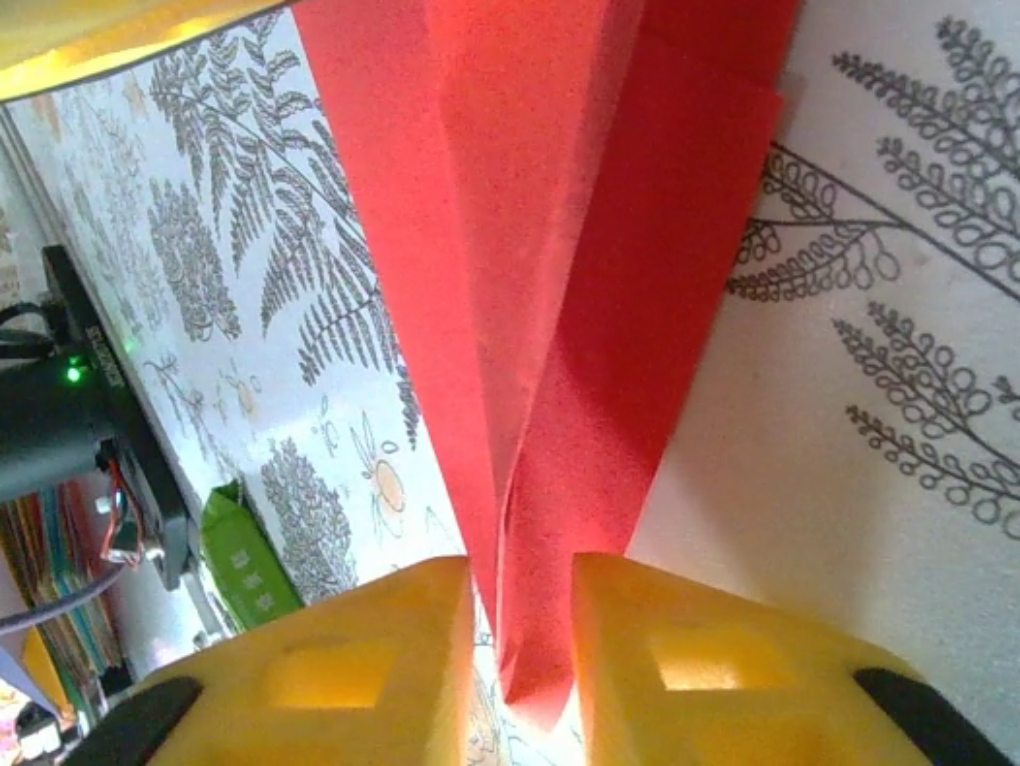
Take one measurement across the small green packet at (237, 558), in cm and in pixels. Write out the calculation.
Actual size ≈ 1.7 cm
Opposite edges: (212, 572), (267, 543)
Apparent size = √((267 - 212)² + (572 - 543)²) = 62 px
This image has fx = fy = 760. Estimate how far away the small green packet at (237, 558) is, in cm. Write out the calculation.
Distance from the camera = focal length × actual size / apparent size = 760 × 1.7 / 62 = 20.8 cm
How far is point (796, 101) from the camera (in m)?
0.064
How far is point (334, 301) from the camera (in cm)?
14.8
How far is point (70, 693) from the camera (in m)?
0.673
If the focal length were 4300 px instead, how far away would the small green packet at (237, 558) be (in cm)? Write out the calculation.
Distance from the camera = focal length × actual size / apparent size = 4300 × 1.7 / 62 = 117.9 cm
